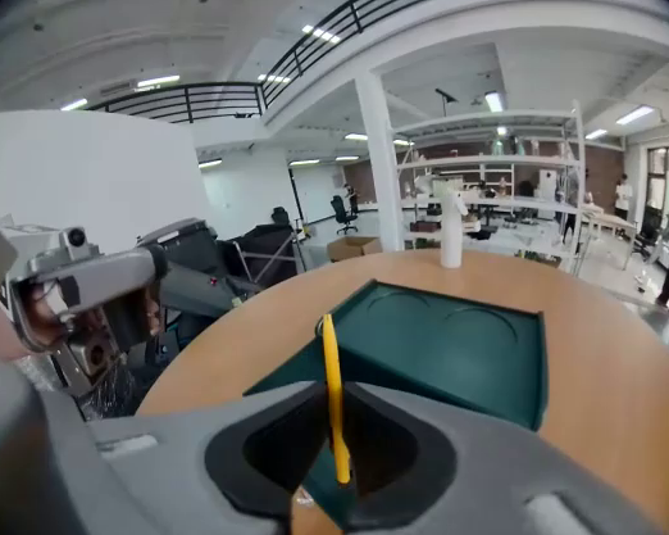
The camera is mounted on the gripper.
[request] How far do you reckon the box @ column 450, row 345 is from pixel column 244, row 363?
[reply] It's about 0.32 m.
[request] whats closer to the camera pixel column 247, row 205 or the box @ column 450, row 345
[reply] Should be the box @ column 450, row 345.
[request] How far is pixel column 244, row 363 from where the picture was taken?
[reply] Its depth is about 0.30 m.
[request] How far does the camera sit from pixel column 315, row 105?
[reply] 2.44 m or so.
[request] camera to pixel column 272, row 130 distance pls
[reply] It's 3.13 m away.
